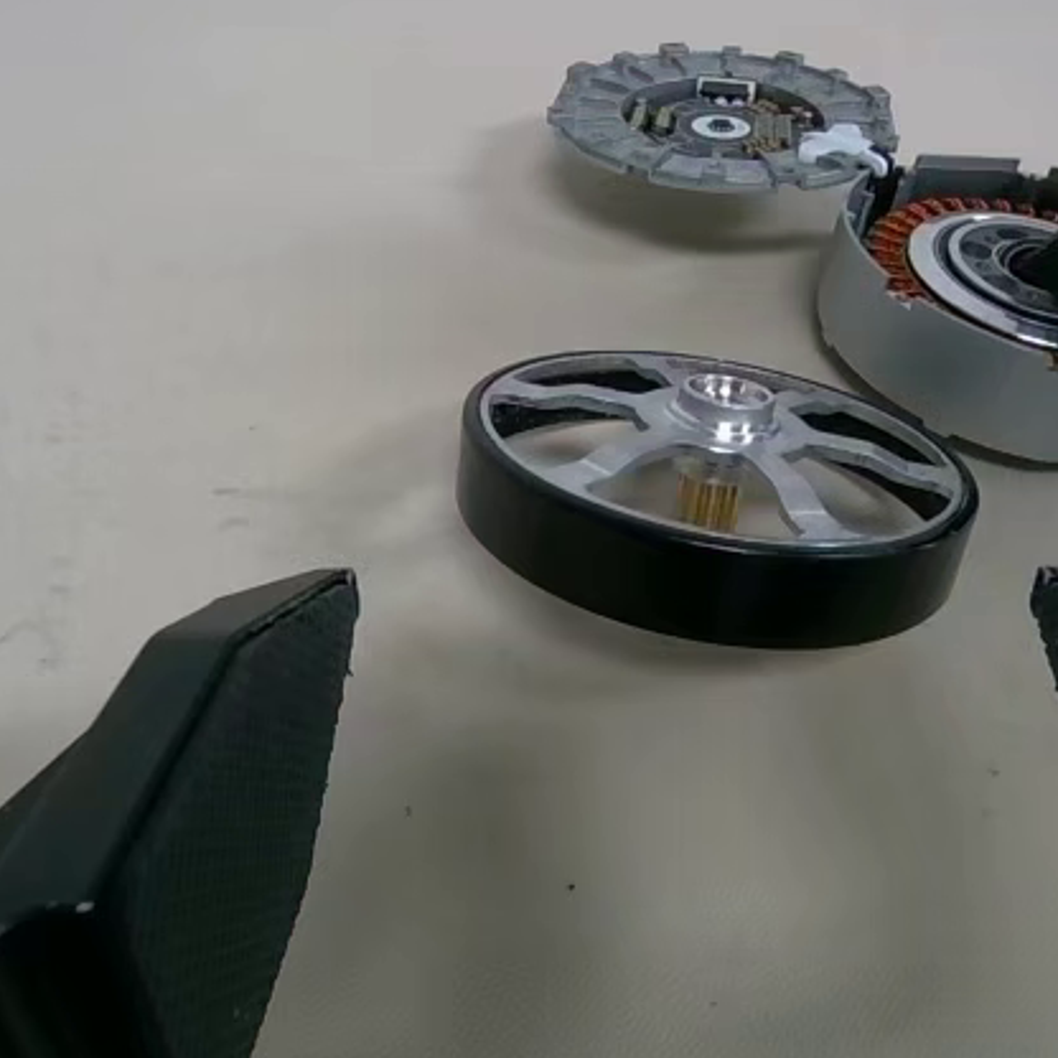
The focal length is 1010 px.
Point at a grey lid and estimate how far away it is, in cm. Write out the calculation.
Location: (647, 118)
Endpoints: (548, 110), (893, 127)
Apparent size = √((893 − 548)² + (127 − 110)²) = 345 px
Actual size ≈ 8.8 cm
Distance = focal length × actual size ÷ apparent size = 1010 × 8.8 ÷ 345 = 25.8 cm
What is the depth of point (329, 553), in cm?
17.0
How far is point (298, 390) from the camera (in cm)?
19.9
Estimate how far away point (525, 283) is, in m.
0.236
